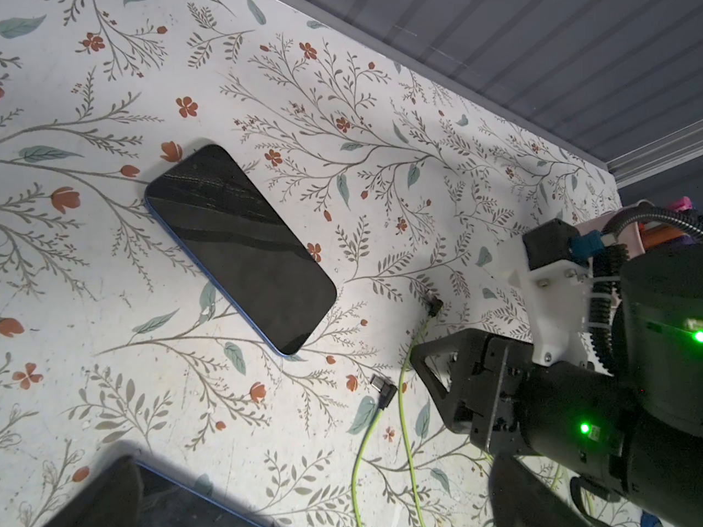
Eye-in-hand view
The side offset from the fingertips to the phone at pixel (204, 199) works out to 7.5 centimeters to the left.
